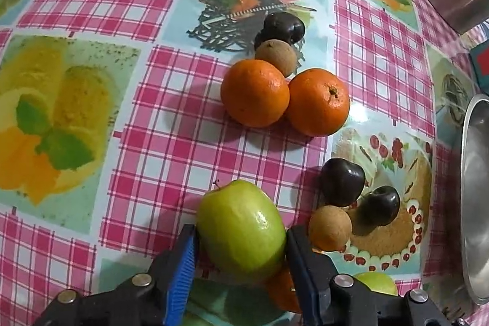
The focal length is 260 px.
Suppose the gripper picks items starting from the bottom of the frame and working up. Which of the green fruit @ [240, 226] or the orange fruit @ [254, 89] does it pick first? the green fruit
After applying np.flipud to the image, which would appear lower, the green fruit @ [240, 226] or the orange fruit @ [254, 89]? the orange fruit
